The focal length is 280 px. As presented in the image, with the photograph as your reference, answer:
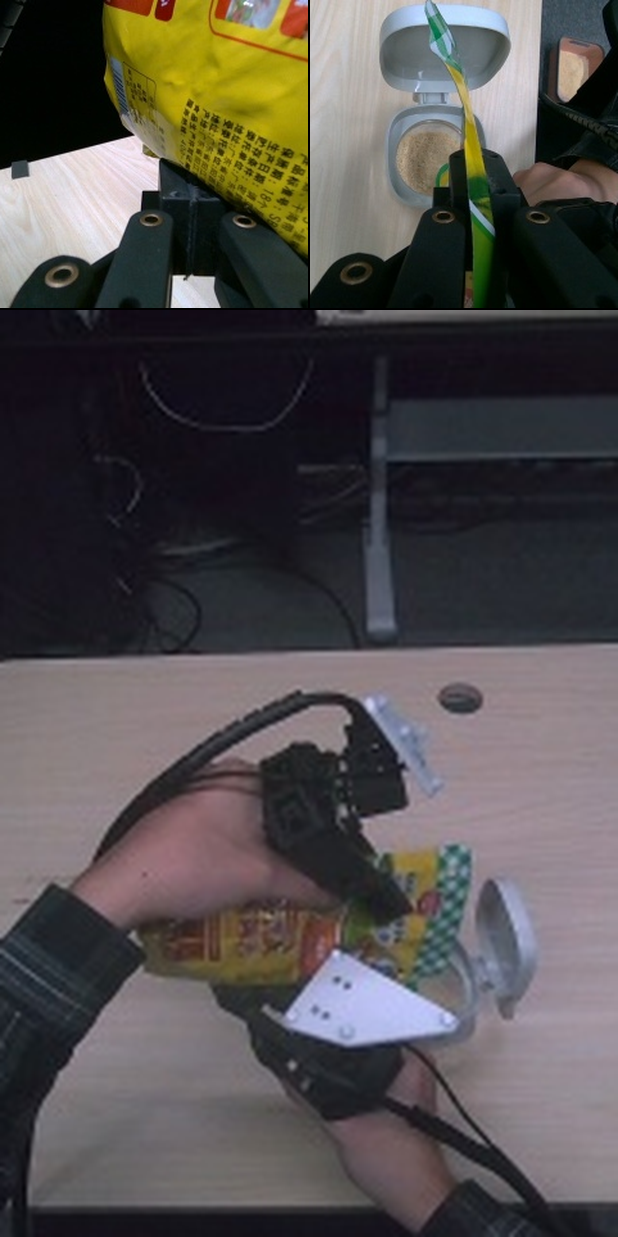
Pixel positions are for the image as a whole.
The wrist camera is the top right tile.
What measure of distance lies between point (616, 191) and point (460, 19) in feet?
0.669

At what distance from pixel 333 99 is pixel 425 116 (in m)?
0.136

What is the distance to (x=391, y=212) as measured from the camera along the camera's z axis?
0.284m

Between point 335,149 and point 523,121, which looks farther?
point 523,121

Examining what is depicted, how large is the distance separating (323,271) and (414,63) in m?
0.219

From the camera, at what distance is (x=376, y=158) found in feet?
0.947

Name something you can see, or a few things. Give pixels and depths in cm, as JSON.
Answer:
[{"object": "small grey container", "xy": [397, 131], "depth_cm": 20.8}]

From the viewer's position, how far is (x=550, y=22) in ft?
3.680

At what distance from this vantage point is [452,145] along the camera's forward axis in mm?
221

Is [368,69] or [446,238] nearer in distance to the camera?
[446,238]

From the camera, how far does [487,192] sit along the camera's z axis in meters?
0.085

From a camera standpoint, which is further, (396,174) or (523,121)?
(523,121)

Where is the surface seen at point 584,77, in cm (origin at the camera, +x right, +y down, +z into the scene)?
(45.3, -29.0, 108.0)

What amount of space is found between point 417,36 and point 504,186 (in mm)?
97

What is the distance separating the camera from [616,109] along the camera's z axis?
307mm

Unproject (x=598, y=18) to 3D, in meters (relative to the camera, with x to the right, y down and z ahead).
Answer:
(0.552, -0.560, 1.178)

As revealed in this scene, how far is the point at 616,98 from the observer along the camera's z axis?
314 millimetres

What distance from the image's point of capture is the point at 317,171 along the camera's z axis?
27.3 centimetres
